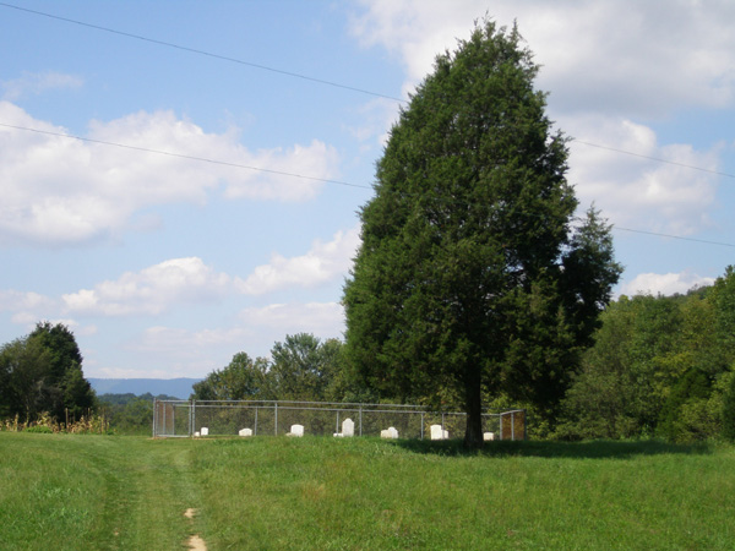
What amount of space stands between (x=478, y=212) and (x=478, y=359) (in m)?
4.18

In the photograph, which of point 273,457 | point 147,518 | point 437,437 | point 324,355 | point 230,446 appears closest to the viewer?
point 147,518

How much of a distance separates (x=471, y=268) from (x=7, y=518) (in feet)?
40.5

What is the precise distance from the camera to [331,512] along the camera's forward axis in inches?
426

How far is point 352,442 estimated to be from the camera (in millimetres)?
20562

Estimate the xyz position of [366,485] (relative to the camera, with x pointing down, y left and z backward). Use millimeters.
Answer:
(4108, 12, -13094)

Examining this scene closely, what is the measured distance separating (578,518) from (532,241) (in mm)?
9499

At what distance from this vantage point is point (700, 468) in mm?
16859

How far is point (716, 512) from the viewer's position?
12.9 meters

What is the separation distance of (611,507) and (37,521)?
988 cm

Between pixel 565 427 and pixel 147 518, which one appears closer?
pixel 147 518

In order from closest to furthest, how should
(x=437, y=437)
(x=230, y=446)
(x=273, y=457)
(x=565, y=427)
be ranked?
(x=273, y=457) → (x=230, y=446) → (x=437, y=437) → (x=565, y=427)

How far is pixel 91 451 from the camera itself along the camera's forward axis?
19.1m

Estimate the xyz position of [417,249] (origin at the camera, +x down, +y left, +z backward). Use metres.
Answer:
(-0.74, -1.40, -18.89)

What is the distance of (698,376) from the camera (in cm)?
3481

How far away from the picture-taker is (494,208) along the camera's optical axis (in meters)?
19.0

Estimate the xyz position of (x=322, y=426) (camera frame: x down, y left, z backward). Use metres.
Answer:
(6.31, 1.86, -27.92)

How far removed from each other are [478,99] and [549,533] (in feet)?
43.4

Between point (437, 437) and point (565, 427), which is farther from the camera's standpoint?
point (565, 427)

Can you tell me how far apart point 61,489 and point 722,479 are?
14.0m

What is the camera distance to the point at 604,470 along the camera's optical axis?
1589cm

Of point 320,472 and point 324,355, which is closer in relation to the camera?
point 320,472

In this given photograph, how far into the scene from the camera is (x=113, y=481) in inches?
556
